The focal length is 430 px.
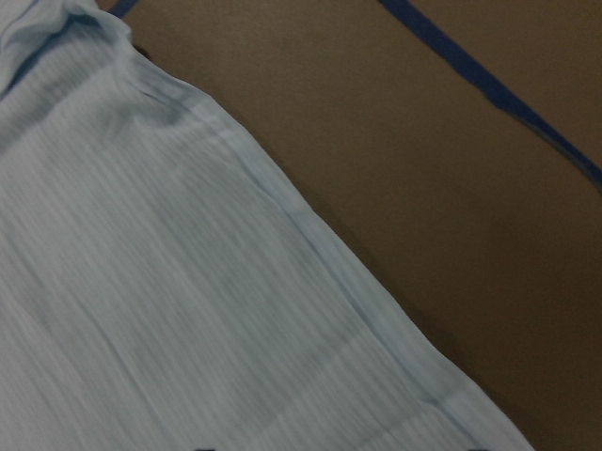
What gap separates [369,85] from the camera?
0.213 meters

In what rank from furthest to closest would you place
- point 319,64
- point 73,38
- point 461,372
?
point 73,38, point 319,64, point 461,372

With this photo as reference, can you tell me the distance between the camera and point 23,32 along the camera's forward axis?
244mm

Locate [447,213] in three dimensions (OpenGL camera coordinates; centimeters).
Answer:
(6.7, 0.5, -20.0)

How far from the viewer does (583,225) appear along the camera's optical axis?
0.618 ft

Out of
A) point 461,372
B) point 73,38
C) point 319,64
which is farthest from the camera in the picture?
point 73,38

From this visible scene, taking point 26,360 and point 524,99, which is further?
point 26,360

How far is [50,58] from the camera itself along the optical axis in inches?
9.51

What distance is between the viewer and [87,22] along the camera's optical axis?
24.2 cm

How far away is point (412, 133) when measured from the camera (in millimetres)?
206

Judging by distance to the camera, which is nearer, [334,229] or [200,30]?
[334,229]

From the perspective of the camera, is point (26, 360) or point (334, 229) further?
point (26, 360)

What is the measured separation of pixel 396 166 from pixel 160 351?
0.147m

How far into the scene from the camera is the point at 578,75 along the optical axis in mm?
194

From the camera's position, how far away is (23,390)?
0.751ft

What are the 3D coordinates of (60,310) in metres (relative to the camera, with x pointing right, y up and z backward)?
(-0.127, -0.046, -0.228)

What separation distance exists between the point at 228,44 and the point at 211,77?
2.0 centimetres

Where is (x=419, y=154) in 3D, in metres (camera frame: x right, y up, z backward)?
(0.055, 0.033, -0.205)

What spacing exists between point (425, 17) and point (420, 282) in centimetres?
12.7

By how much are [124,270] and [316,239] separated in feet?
0.325

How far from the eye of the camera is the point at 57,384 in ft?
0.739

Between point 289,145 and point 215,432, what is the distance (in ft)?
0.471

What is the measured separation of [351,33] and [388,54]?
0.073 feet
